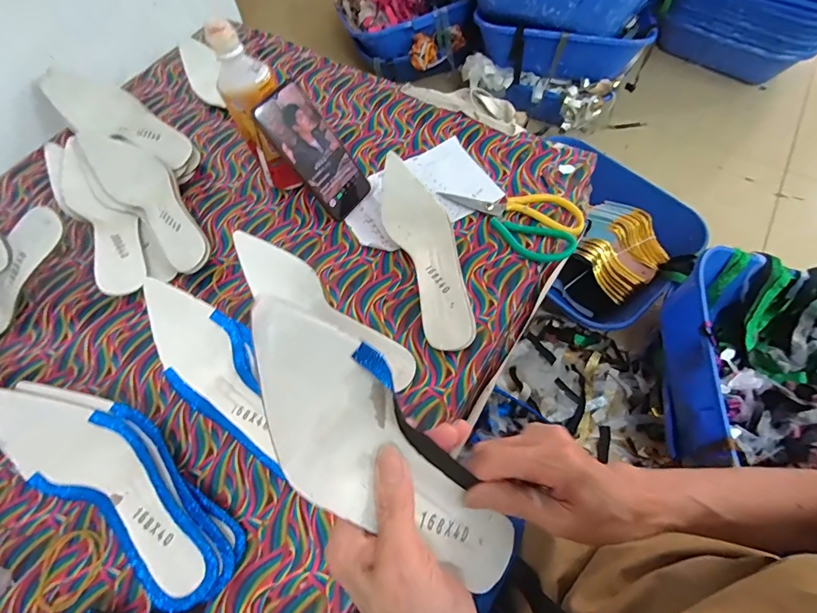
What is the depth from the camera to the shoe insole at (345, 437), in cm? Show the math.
Edges: (254, 304), (485, 593)
Actual size across the view ≈ 21.5 cm
Size in the image = √((485 − 254)² + (593 − 304)²) = 370 px
Focal length ≈ 410 px
Distance from the camera = focal length × actual size ÷ size in the image = 410 × 21.5 ÷ 370 = 23.8 cm
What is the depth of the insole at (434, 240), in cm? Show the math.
Edges: (390, 151), (465, 348)
Actual size across the view ≈ 25.1 cm
Size in the image = √((465 − 390)² + (348 − 151)²) = 211 px
Distance from the camera = focal length × actual size ÷ size in the image = 410 × 25.1 ÷ 211 = 48.8 cm
